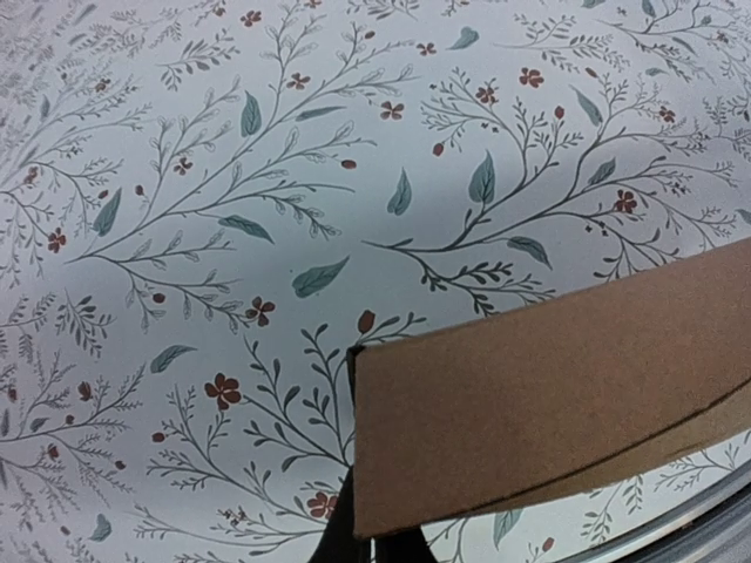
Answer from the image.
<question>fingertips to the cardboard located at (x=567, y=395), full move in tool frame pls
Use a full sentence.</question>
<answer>Measured from the fingertips in the gripper frame, the cardboard lies 40 millimeters right, 33 millimeters up and 5 millimeters back.</answer>
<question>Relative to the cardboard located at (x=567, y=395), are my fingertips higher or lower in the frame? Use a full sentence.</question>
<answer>The fingertips are lower in the frame.</answer>
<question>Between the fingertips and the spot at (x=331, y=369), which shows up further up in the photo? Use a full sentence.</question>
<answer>In the photo, the spot at (x=331, y=369) appears further up.</answer>
